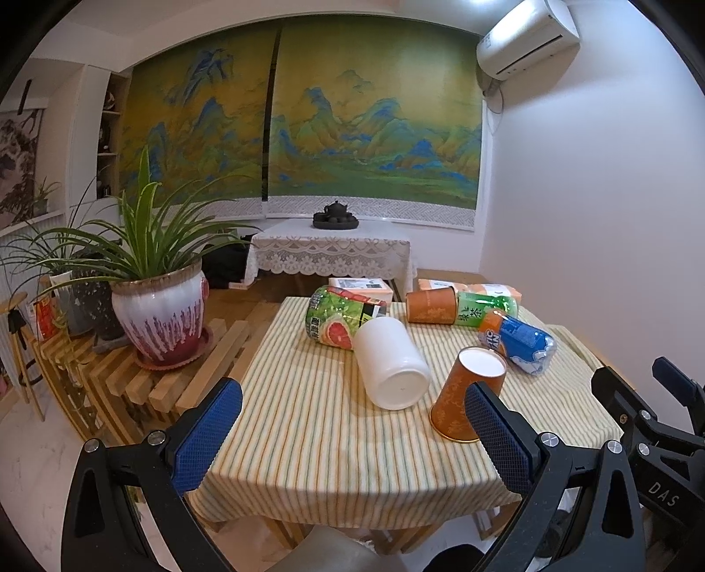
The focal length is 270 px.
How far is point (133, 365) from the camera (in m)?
0.332
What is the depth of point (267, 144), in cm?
156.7
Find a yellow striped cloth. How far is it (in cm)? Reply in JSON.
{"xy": [309, 451], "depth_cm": 23.0}
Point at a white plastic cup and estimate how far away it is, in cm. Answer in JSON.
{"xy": [395, 374], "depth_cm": 26.0}
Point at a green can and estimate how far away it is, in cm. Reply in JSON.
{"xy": [473, 304], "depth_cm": 46.3}
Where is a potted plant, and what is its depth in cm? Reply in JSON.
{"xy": [157, 298], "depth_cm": 28.3}
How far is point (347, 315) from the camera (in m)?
0.359
